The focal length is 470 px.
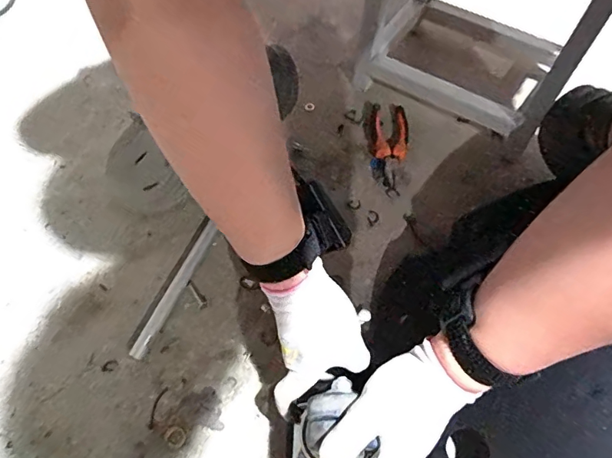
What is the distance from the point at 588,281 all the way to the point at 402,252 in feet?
1.135

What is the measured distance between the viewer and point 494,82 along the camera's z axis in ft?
2.676

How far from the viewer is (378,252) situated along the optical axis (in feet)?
2.051

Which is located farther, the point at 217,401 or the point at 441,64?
the point at 441,64

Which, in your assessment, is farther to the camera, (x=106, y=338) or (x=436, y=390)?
(x=106, y=338)

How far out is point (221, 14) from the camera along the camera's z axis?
0.285m

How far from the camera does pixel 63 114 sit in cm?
72.0

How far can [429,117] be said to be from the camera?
0.759 meters

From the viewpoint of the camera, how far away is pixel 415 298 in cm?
56.0

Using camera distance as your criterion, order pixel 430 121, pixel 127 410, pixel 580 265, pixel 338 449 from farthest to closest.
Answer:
pixel 430 121, pixel 127 410, pixel 338 449, pixel 580 265

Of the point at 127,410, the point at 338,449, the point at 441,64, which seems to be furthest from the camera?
the point at 441,64

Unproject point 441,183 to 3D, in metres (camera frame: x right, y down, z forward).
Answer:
(0.188, -0.062, 0.681)

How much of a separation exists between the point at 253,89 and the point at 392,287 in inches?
13.54

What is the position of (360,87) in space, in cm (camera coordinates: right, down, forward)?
(8.6, -22.7, 78.7)

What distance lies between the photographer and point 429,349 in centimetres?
36.9

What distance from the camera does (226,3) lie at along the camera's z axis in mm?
283

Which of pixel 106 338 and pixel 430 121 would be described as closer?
pixel 106 338

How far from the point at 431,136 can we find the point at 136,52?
54.5cm

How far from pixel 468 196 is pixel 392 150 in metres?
0.125

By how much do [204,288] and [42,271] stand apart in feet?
0.719

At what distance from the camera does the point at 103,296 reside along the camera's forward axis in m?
0.575

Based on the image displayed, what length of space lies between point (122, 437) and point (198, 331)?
145mm

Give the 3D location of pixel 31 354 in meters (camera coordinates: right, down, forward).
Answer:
(-0.332, 0.151, 0.528)
